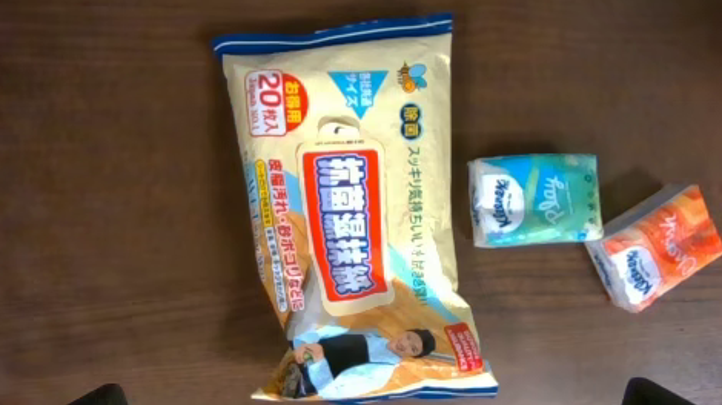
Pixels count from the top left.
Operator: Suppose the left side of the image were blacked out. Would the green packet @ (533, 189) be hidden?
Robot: no
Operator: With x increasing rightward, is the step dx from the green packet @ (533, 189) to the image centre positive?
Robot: no
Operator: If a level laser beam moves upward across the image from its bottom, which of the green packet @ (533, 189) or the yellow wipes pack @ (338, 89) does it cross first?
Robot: the green packet
